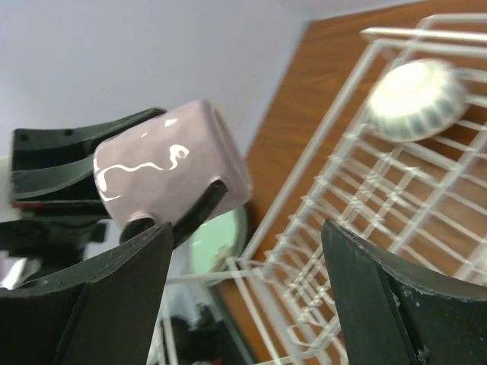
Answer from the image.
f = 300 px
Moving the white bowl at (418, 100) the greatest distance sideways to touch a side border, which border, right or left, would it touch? left
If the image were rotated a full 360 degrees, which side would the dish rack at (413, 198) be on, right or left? right
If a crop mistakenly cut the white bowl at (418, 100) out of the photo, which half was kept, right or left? left
